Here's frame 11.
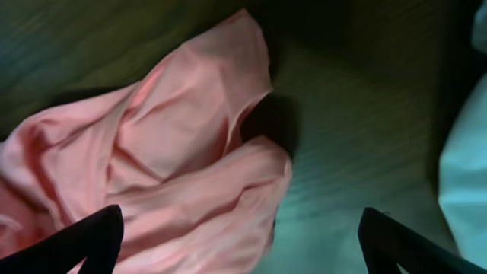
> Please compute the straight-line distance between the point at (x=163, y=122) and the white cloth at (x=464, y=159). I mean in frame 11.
Around 199 millimetres.
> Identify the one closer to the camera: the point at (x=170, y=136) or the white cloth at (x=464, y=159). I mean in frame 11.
The white cloth at (x=464, y=159).
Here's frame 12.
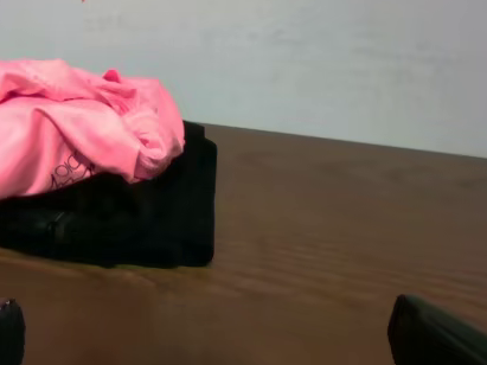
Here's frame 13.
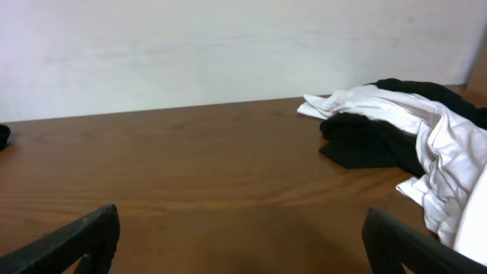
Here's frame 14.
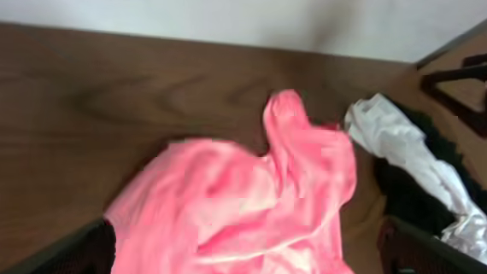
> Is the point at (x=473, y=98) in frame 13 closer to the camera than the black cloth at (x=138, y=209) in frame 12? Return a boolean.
False
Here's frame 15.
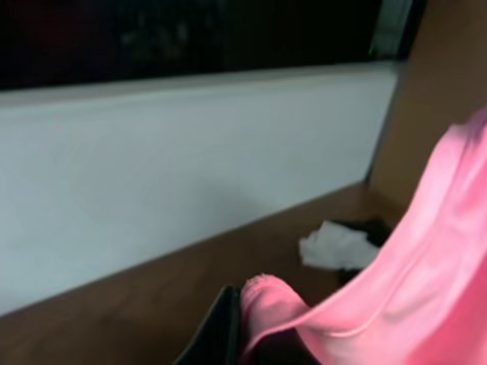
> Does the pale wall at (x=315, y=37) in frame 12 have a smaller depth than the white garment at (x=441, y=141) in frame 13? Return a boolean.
False
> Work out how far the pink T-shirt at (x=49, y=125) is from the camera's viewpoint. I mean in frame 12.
Around 266 millimetres.
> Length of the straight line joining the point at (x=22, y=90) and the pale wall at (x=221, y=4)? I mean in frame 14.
Around 265 millimetres.
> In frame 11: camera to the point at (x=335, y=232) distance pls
Around 189 millimetres.
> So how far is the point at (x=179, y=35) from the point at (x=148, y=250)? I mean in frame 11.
Around 178 millimetres.
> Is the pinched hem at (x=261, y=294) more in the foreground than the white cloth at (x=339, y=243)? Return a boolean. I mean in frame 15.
True
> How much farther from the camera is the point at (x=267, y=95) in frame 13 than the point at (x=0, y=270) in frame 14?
392 millimetres.
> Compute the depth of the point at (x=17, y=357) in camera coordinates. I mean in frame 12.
Around 87 millimetres.
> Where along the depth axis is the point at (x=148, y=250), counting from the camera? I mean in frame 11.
Around 211 millimetres.
